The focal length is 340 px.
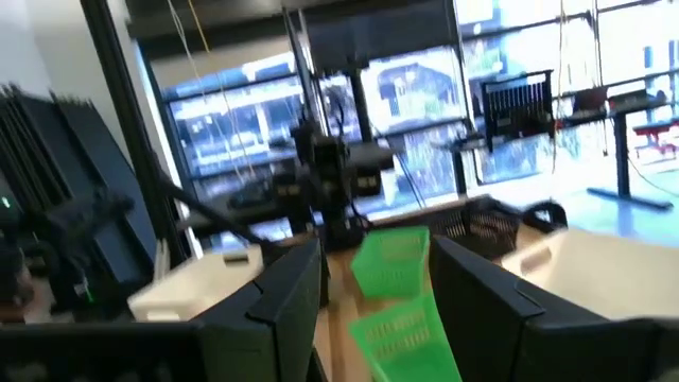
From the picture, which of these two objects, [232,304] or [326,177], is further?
[326,177]

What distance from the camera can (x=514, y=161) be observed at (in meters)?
3.573

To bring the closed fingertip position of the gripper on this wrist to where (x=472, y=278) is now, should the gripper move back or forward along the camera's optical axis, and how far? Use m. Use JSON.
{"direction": "back", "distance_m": 0.032}

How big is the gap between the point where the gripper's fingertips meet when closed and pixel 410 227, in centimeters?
69.4

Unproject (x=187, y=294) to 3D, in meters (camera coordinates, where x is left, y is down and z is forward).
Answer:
(0.279, 0.180, 0.606)

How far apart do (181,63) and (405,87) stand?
206.7cm

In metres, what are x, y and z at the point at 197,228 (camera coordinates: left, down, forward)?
(0.460, 0.113, 1.074)

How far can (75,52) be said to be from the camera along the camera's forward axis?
243.6cm

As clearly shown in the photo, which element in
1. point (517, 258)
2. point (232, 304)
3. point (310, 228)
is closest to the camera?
point (232, 304)

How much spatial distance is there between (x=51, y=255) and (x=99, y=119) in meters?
2.247

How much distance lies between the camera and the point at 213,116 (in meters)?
3.230

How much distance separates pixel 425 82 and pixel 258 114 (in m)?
1.625

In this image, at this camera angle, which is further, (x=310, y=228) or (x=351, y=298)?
(x=310, y=228)

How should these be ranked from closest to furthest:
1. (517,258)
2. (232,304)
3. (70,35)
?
(232,304) → (517,258) → (70,35)

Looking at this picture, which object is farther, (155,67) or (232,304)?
(155,67)

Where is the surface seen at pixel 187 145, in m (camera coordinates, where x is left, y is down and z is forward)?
(1.507, -0.446, 3.281)

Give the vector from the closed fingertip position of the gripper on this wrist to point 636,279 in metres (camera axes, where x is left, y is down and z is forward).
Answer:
(-0.305, 0.076, 0.262)

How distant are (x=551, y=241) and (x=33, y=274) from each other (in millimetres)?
912

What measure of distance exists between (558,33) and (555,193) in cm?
151.8

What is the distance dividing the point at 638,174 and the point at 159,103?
15.303 ft

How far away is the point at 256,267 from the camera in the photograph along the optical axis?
2.026 feet

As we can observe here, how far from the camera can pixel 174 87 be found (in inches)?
122.83

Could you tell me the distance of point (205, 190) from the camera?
337.2cm

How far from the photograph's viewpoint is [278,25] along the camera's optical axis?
3014mm

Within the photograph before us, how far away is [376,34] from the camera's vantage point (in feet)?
10.128

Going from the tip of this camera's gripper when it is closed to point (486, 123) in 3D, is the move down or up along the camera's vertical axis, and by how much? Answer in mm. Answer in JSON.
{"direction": "up", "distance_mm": 510}

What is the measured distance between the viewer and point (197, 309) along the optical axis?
470 millimetres
